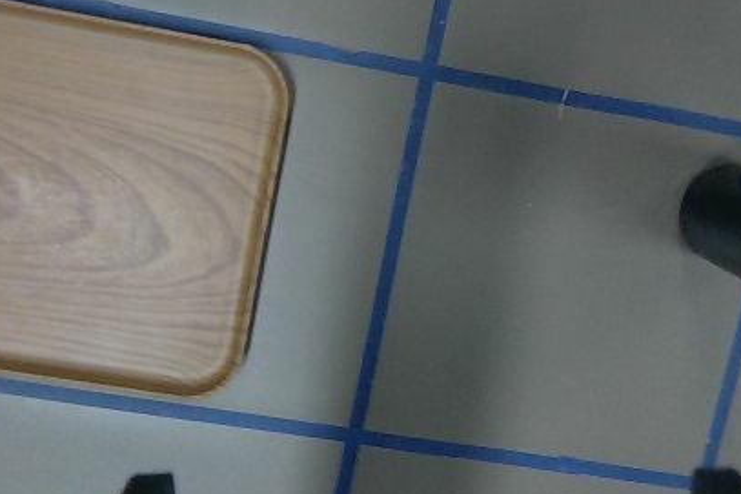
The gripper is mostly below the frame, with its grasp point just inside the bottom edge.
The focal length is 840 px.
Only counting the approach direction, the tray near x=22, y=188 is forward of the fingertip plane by 353mm.
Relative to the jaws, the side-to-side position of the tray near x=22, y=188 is 218mm left.
